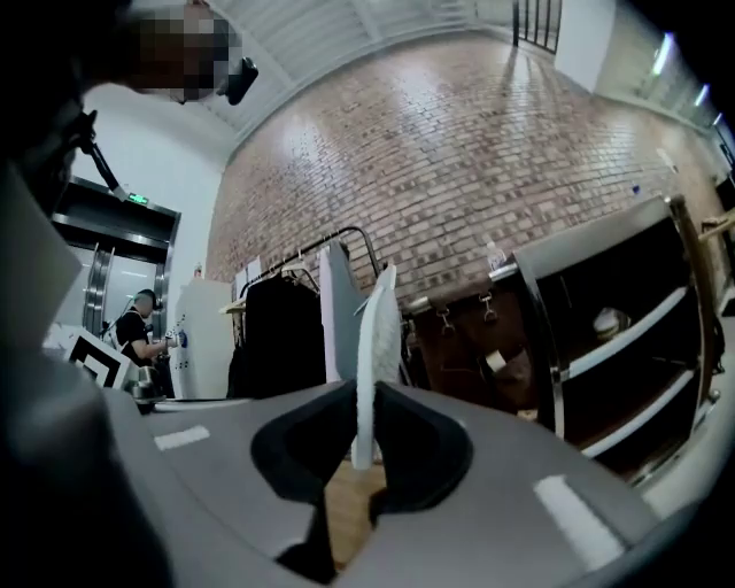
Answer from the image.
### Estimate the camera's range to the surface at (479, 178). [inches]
around 30.8 inches

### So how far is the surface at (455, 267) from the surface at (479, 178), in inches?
around 22.2 inches

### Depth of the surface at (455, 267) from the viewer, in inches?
around 31.4 inches

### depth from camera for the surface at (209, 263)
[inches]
around 79.7 inches

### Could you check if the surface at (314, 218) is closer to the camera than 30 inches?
nope

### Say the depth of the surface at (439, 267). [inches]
around 32.7 inches

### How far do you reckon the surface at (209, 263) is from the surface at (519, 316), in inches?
around 127.7 inches

